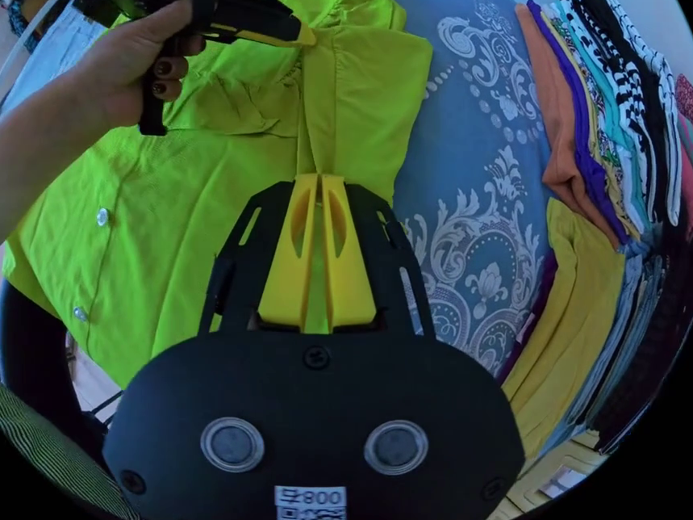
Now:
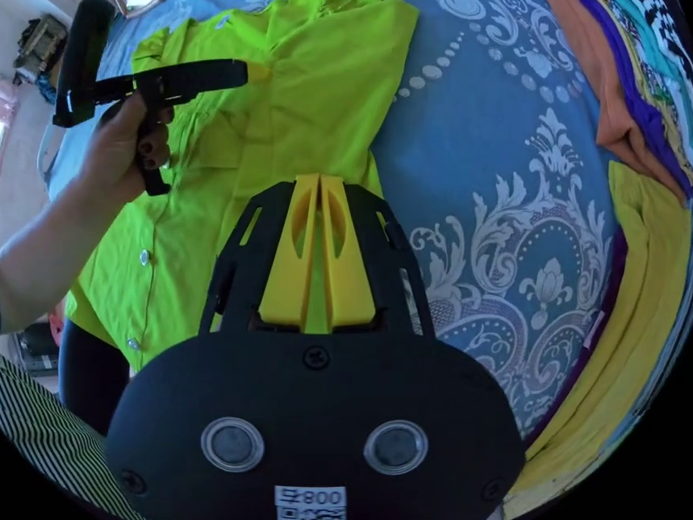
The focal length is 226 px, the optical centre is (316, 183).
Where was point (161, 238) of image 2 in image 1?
[127, 197]
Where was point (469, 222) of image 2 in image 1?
[432, 222]
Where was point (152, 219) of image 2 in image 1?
[118, 175]
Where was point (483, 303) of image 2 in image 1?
[437, 290]
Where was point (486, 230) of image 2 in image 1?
[445, 230]
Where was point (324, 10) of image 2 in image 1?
[339, 9]
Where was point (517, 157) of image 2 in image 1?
[476, 178]
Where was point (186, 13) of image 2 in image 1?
out of view
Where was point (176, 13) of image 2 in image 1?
out of view
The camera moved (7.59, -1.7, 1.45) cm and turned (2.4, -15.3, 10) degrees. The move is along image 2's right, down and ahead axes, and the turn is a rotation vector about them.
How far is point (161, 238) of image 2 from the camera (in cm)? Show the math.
Match in image 1: (127, 197)
Lens distortion: too large to triangulate
Depth ~ 39.0 cm
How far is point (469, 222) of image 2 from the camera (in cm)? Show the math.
Match in image 1: (432, 222)
Lens distortion: too large to triangulate
Depth ~ 25.8 cm
